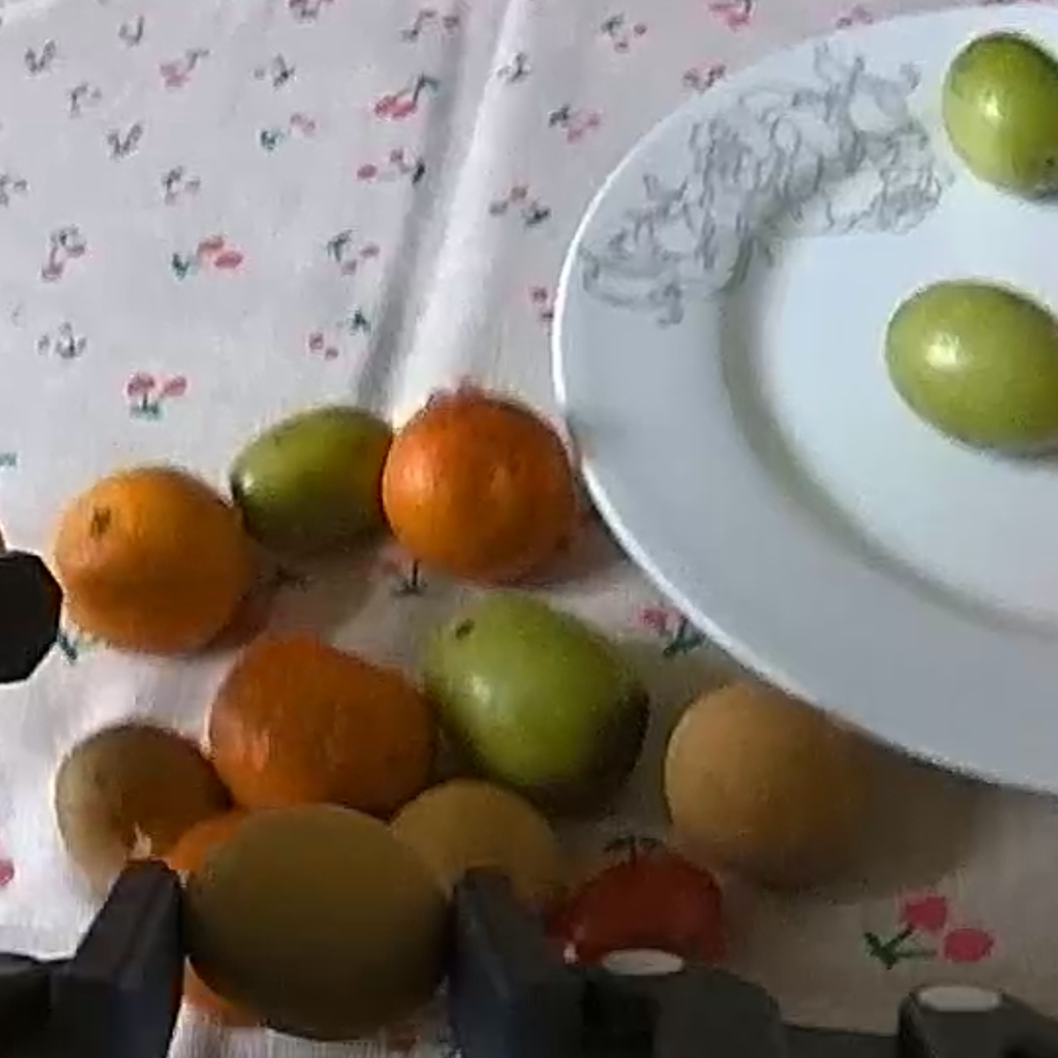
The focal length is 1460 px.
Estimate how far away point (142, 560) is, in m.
0.243
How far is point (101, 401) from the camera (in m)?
0.312
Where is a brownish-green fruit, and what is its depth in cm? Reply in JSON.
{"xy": [317, 919], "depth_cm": 13.1}
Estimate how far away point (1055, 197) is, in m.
0.265
